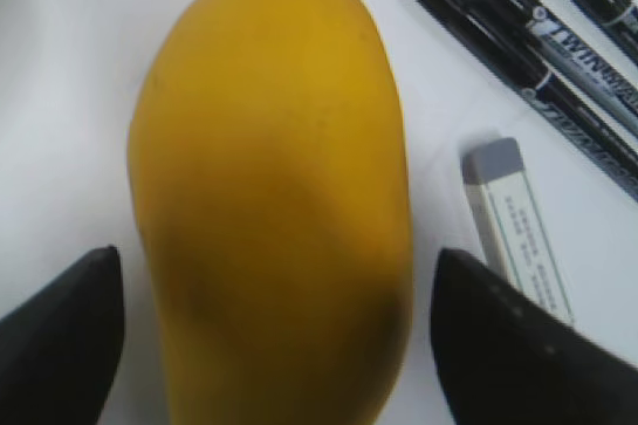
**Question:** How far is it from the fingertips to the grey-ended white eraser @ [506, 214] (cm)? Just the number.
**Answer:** 7.8

